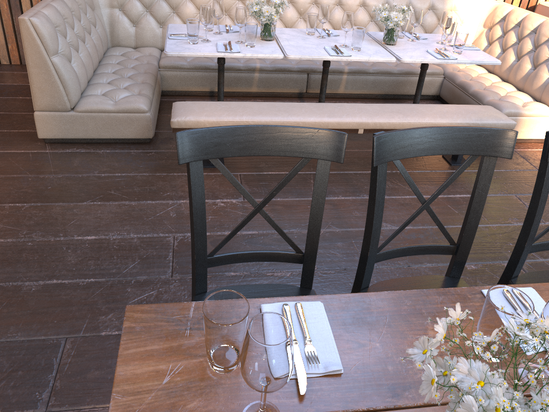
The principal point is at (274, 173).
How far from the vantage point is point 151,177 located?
300cm

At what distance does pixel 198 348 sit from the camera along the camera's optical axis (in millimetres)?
1018

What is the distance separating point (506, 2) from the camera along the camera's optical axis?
4.70 meters

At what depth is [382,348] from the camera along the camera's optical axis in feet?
3.45

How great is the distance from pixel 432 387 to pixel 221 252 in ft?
5.91

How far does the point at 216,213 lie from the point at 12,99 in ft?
7.67

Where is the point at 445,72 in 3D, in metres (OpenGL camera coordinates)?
(1.62, 0.96, -4.50)

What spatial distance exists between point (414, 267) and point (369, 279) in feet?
3.05

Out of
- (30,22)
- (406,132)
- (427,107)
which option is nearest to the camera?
(406,132)

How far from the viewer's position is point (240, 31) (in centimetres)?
336

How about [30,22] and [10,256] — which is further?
[30,22]

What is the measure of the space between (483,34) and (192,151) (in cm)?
438

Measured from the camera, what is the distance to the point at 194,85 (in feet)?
13.7

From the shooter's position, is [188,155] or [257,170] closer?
[188,155]

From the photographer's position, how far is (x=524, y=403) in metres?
0.77

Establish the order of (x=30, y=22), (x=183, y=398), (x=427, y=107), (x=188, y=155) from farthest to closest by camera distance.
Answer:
(x=427, y=107) > (x=30, y=22) > (x=188, y=155) > (x=183, y=398)

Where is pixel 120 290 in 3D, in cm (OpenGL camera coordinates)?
(-70, -53, -214)

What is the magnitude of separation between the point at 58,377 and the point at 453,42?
360 centimetres

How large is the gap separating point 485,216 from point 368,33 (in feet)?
6.09

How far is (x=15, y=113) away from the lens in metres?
3.67

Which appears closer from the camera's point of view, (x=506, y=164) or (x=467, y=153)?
(x=467, y=153)

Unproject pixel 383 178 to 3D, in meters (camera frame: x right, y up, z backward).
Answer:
(0.33, -0.01, -1.42)

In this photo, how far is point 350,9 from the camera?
460 centimetres
